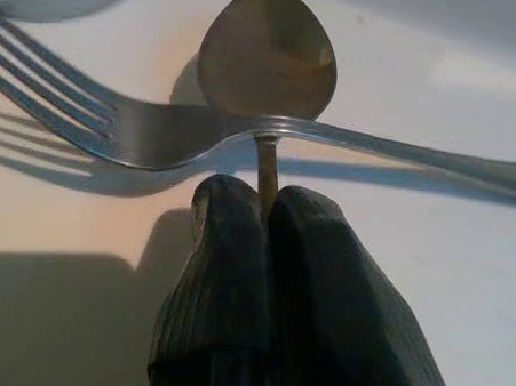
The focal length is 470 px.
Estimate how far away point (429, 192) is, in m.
0.143
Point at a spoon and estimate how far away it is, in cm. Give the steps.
Pixel: (268, 54)
Edges: (199, 48), (335, 55)
Apparent size = sqrt((335 - 199)^2 + (55 - 48)^2) = 136 px
Actual size: about 4.2 cm
Distance = focal length * actual size / apparent size = 470 * 4.2 / 136 = 14.5 cm
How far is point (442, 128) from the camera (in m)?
0.164
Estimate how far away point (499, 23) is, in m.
0.190
